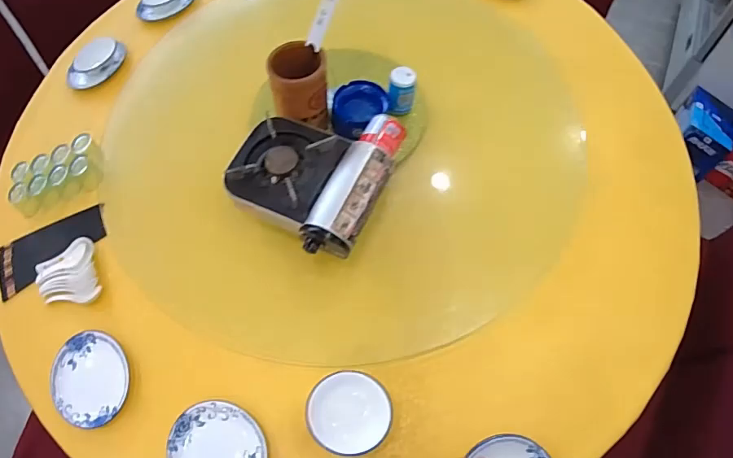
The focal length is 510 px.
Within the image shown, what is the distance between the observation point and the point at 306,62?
0.80m

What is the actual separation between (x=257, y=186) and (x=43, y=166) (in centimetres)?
50.0

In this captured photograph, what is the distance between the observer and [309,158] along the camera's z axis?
0.80 metres

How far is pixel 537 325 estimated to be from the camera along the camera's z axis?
75.7 cm

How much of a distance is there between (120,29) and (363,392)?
109.5 centimetres

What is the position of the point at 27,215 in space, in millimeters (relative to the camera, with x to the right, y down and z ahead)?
(-702, -57, 871)

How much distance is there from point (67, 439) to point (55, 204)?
0.47 meters

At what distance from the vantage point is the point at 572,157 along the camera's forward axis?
2.700 ft

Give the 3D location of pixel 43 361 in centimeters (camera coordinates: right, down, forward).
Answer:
(-57.6, 20.5, 72.8)

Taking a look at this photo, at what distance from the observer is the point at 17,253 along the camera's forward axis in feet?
2.74

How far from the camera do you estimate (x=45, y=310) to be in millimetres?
781

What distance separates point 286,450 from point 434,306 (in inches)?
12.73

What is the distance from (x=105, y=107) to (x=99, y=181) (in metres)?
0.22

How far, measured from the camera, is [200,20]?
113.1 cm

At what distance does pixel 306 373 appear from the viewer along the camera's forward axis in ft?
2.44

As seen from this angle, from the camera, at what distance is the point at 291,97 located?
31.56 inches

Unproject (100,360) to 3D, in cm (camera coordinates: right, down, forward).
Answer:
(-45.0, 19.9, 73.6)
